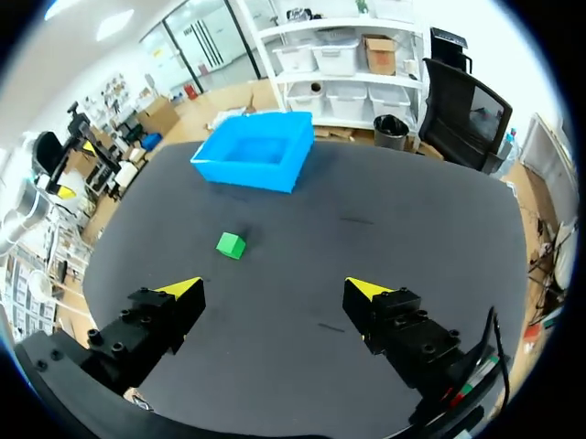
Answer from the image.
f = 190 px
Width of the green cube please.
1.6 in
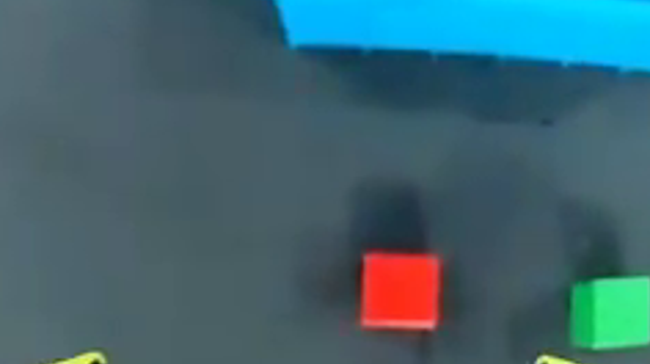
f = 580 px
Width of the red cube at (400, 282) please.
1.3 in
